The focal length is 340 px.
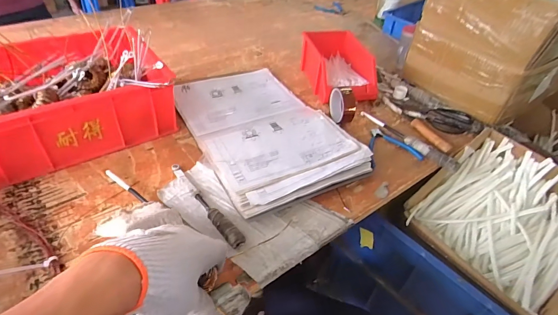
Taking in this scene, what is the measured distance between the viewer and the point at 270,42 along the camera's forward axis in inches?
46.14

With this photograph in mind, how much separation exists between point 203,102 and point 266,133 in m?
0.212

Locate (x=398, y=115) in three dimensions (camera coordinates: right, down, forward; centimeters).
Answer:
(31.9, -11.2, 90.5)

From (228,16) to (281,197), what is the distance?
92.7cm

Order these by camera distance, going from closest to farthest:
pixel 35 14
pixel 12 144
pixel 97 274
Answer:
pixel 97 274, pixel 12 144, pixel 35 14

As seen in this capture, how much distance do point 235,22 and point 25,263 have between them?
3.298ft

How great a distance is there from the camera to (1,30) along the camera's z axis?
1119 mm

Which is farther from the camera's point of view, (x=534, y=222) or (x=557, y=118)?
(x=557, y=118)

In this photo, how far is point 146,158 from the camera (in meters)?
0.720

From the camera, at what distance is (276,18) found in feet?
4.337

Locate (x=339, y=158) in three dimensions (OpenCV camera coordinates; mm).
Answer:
(128, 2, 719)

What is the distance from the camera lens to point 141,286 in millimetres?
262

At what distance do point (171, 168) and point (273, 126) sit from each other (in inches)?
9.85

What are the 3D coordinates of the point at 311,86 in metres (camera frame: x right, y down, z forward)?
(0.095, -0.207, 0.993)

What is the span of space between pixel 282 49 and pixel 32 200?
0.829 meters

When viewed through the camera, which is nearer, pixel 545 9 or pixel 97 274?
pixel 97 274

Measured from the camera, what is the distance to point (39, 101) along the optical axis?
61.5 centimetres

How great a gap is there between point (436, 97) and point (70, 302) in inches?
38.15

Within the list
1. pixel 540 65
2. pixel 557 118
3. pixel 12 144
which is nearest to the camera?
pixel 12 144

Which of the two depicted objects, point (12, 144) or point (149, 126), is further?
point (149, 126)

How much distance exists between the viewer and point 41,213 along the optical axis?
599mm

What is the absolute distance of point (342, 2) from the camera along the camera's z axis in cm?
152.5

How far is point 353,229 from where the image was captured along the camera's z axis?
0.858 meters
